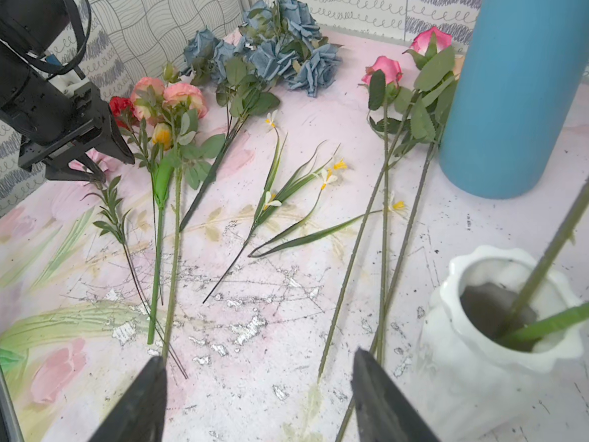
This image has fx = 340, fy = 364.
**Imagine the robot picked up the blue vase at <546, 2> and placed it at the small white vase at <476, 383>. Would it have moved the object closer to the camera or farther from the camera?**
Closer.

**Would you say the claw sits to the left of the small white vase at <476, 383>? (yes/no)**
Yes.

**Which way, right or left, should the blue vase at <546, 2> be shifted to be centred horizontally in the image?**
Left.

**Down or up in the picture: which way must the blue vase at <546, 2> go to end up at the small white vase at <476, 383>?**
Down.

